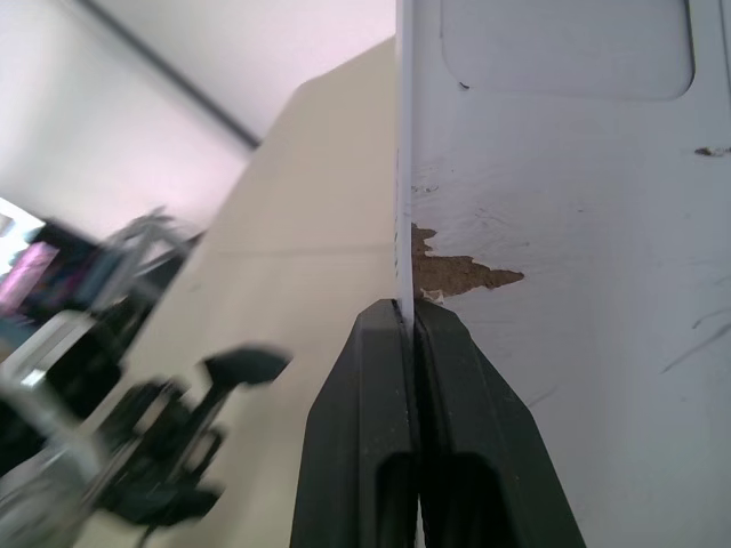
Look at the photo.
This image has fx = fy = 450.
Quick one: depth of the point at (47, 440)? Answer: 230 millimeters
Camera-to-point at (409, 327) range? Answer: 82 millimeters
Judging from the image, how far is the point at (47, 440) from the point at (691, 364)? Answer: 279 millimeters
